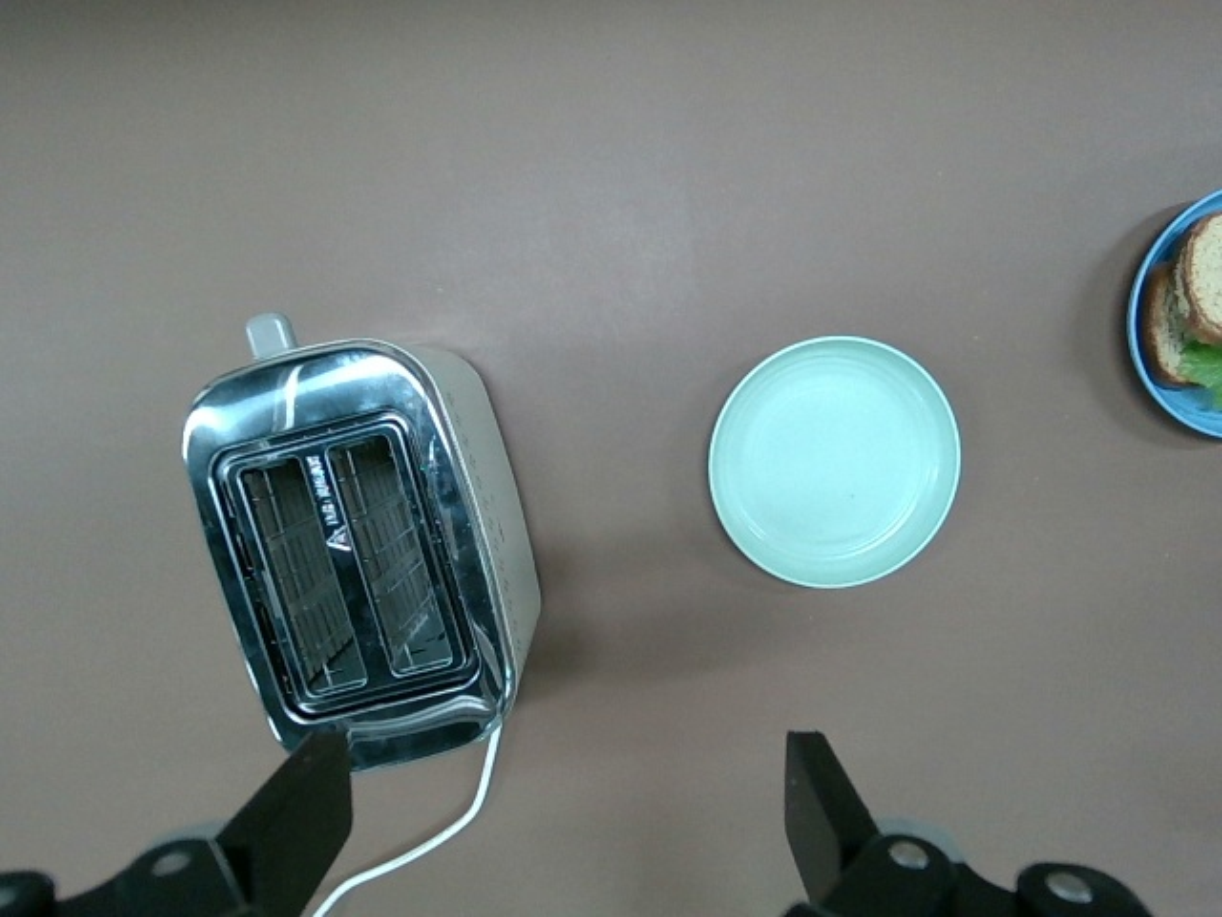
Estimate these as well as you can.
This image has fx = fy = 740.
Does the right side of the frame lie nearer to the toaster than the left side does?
no

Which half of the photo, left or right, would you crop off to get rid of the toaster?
left

